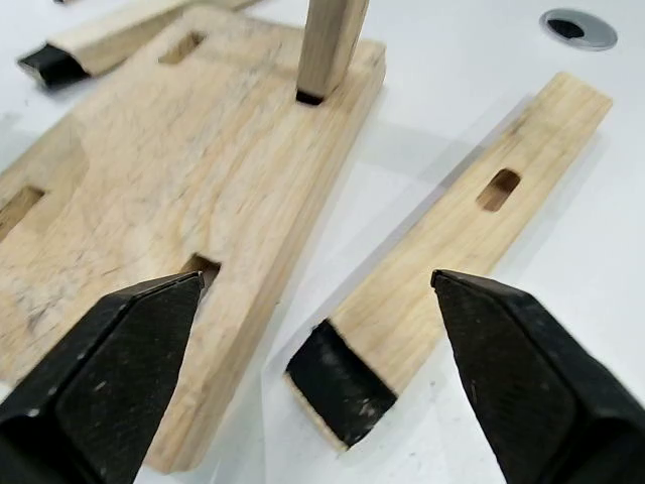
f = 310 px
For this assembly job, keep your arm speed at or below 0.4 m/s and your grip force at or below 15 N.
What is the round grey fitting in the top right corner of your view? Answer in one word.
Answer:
Grommet
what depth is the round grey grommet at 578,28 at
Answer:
approx. 25.8 cm
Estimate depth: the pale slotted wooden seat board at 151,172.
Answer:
approx. 15.1 cm
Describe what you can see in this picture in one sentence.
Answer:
Two black gripper fingers are in front of a white surface holding a pale slotted wooden board with a post standing on it, flat wooden pieces with black ends, and a round grey fitting.
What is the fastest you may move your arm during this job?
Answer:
You may move your arm at up to 0.4 m/s.
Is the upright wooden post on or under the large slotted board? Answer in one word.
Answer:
On
